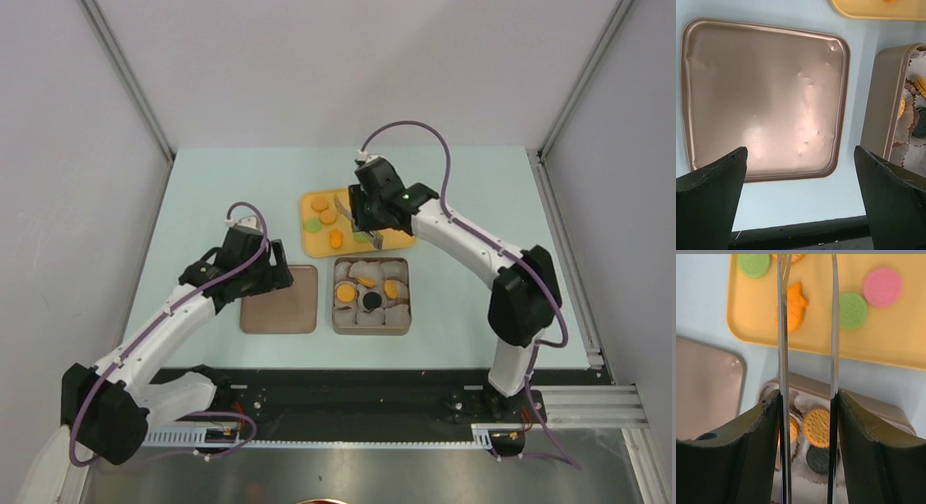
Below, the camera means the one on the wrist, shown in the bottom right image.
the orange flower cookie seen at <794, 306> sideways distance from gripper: Left 18 millimeters
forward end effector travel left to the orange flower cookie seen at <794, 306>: 151 millimeters
